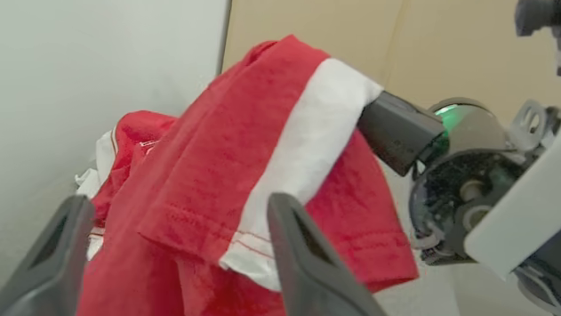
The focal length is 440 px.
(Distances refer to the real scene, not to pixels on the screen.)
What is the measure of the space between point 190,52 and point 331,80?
125.0cm

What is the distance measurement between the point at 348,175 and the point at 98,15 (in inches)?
32.87

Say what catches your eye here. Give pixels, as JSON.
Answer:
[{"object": "hanging garment", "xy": [204, 262]}]

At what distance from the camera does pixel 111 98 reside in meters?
0.992

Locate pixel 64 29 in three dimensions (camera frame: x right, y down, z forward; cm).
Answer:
(-40.8, -25.1, 77.1)

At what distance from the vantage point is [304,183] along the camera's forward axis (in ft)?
0.591

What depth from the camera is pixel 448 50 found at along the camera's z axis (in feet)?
4.803

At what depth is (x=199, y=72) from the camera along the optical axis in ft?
4.838

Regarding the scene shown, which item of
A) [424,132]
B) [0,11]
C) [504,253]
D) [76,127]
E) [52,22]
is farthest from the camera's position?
[76,127]

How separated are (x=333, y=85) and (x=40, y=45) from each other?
0.708 m

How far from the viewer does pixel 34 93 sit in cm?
73.1

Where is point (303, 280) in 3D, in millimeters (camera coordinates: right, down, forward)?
(4, 23, 84)

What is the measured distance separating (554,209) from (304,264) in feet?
0.401

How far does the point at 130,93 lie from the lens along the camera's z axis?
42.18 inches

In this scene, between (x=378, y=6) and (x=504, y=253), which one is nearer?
(x=504, y=253)

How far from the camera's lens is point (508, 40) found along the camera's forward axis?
1.441 meters

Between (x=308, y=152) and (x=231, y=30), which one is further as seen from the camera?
(x=231, y=30)

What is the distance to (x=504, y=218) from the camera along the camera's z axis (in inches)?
6.97
